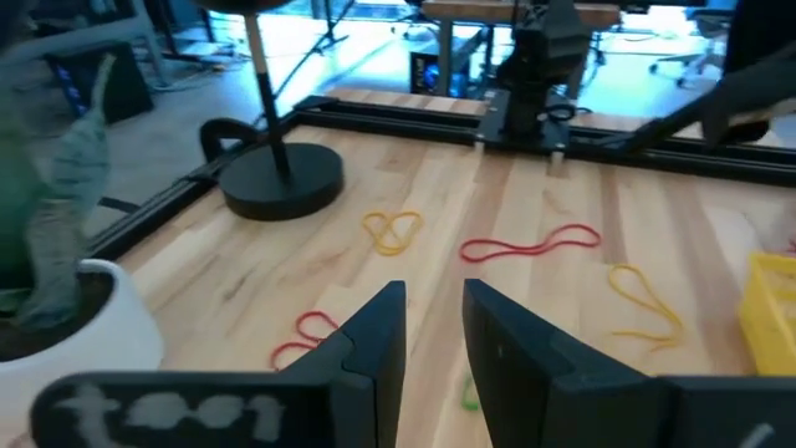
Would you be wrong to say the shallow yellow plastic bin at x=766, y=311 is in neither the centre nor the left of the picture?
No.
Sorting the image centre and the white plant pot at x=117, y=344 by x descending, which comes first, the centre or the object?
The centre.
